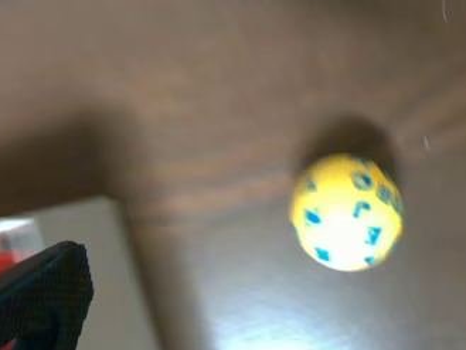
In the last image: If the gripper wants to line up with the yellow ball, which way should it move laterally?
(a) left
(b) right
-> (b)
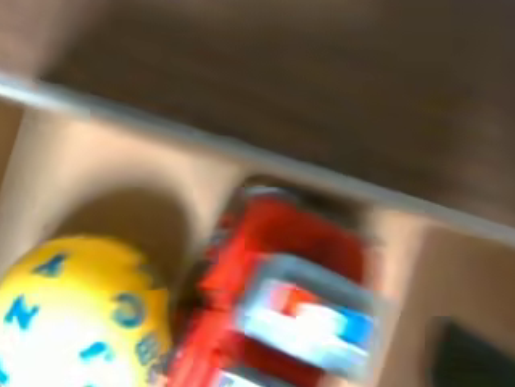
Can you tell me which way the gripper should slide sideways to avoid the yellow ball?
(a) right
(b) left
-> (a)
